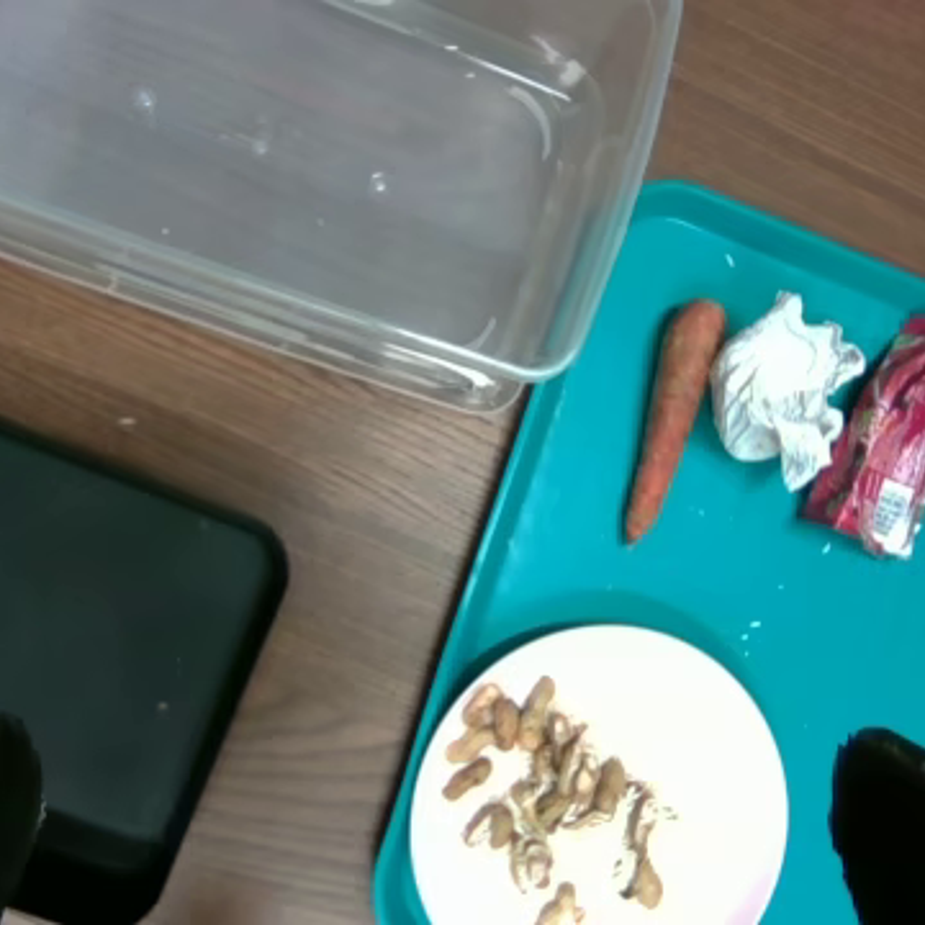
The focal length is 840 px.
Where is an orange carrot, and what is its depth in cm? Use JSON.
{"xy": [702, 319], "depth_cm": 40.9}
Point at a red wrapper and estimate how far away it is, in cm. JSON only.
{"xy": [867, 499], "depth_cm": 42.2}
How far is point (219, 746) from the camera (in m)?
0.389
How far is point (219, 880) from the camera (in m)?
0.392
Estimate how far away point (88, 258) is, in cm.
38.6
